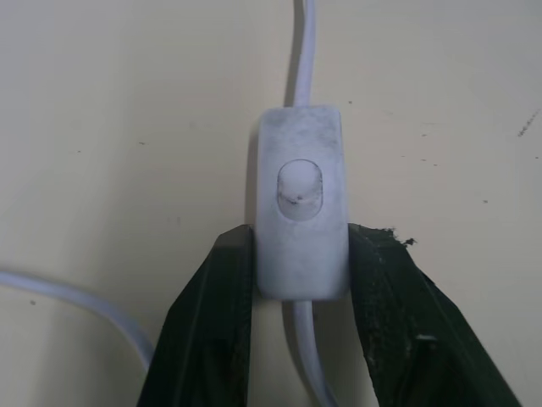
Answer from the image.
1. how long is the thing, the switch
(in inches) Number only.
0.7
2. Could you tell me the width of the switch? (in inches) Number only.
0.5
